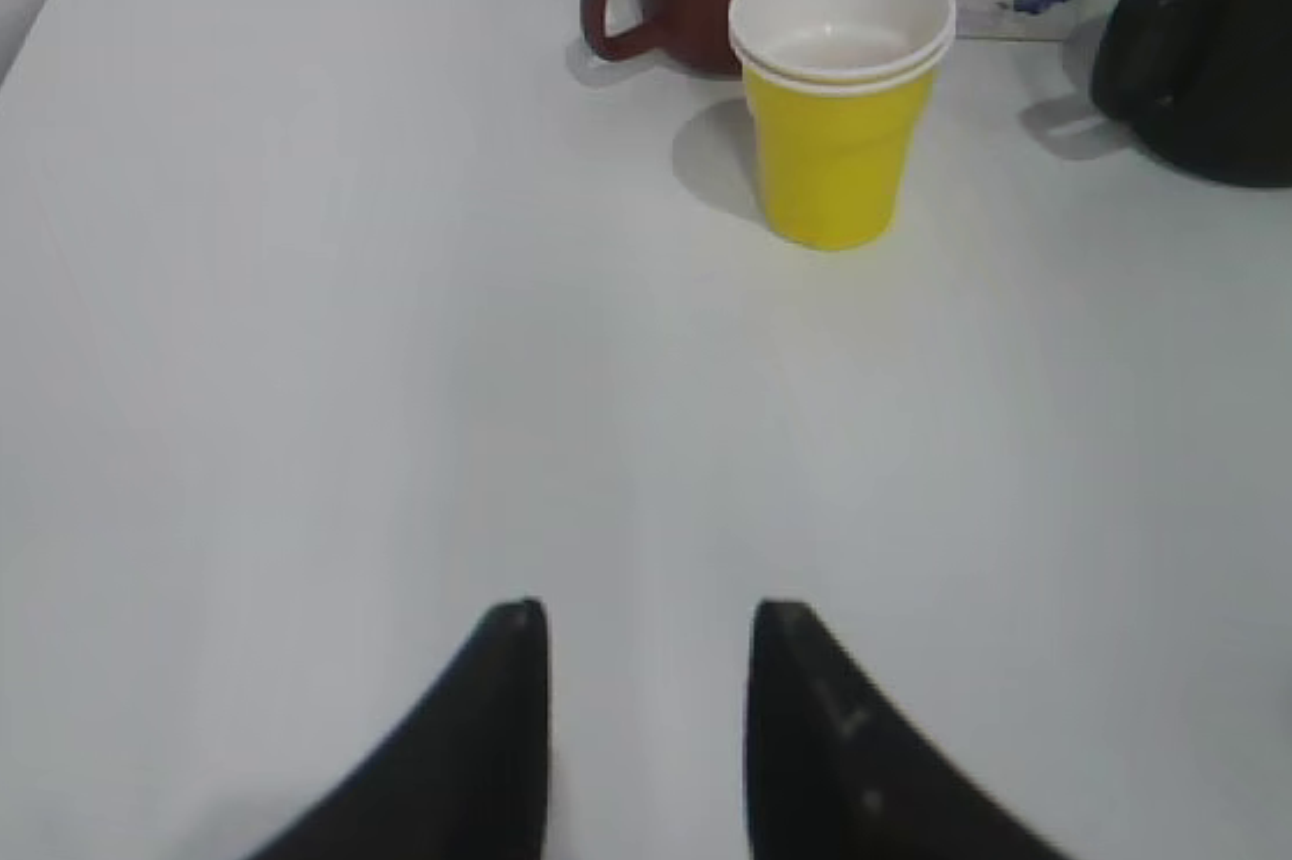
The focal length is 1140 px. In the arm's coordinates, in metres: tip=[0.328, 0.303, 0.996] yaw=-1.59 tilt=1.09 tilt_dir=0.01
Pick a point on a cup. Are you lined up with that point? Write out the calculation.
Cup: at (843, 93)
Going straight down, the gripper lands: below the image
Gap right in the image ≈ 0.059 m
Gap up in the image ≈ 0.243 m
Image right, in the arm's axes = (cos(yaw), sin(yaw)) = (cos(-1.59), sin(-1.59)) = (-0.019, -1.000)
Image up, in the arm's axes = (-sin(yaw), cos(yaw)) = (1.000, -0.019)
Move = gap right × image right + gap up × image up = 0.059 × (-0.019, -1.000) + 0.243 × (1.000, -0.019) = (0.242, -0.064) m
Goal = tip + move = (0.328, 0.303) + (0.242, -0.064) = (0.570, 0.239) m
Length of the move = √(0.242² + (-0.064)²) = 0.250 m
Lined up (within 0.02 m)? 0.250 ≥ 0.02, so no
